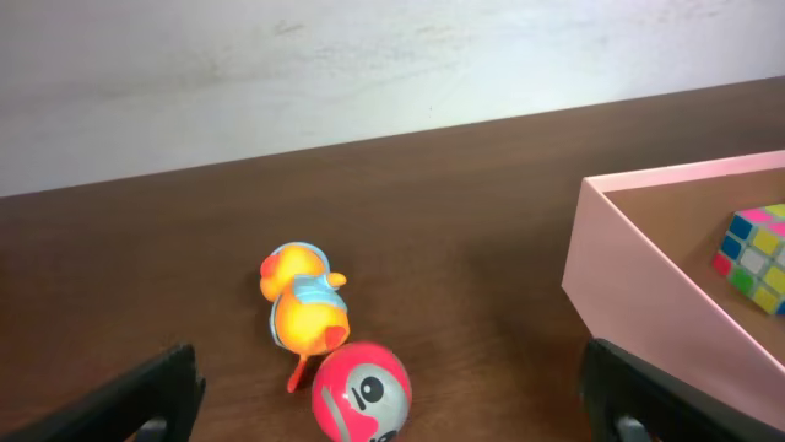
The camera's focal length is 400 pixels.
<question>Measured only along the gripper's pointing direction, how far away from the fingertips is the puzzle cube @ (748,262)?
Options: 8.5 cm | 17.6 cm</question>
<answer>17.6 cm</answer>
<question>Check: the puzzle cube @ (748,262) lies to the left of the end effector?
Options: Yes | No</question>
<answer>No</answer>
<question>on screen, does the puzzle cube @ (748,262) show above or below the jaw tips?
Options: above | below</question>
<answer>above</answer>
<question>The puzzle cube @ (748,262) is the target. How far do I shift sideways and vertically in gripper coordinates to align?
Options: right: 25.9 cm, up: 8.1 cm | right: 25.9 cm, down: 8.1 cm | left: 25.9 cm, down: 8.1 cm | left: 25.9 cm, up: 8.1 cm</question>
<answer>right: 25.9 cm, down: 8.1 cm</answer>
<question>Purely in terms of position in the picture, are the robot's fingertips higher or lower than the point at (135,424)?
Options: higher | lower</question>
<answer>higher</answer>
